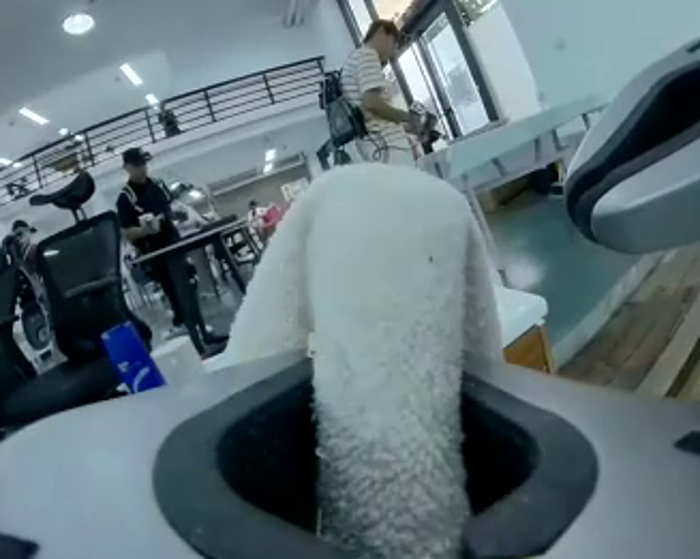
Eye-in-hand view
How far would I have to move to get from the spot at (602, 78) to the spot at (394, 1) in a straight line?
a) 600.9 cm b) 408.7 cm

b

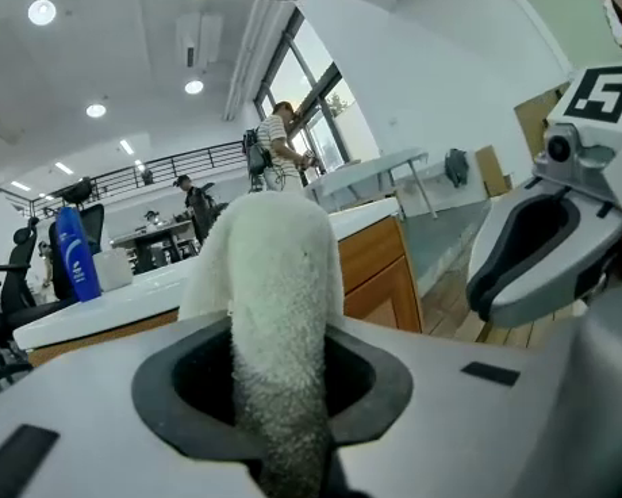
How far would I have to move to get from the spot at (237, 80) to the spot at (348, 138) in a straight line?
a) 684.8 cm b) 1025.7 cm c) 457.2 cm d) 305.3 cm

c

